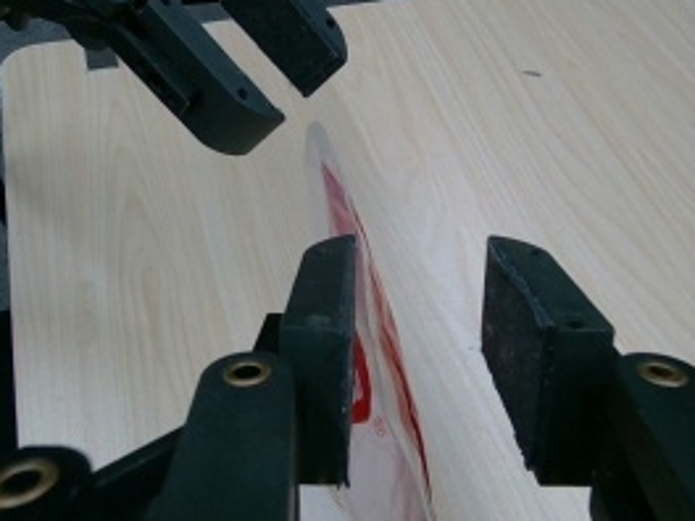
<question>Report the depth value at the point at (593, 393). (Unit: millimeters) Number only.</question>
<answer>74</answer>
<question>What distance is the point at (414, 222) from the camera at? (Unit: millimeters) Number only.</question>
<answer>362</answer>
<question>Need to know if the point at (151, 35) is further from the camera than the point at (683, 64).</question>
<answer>no</answer>
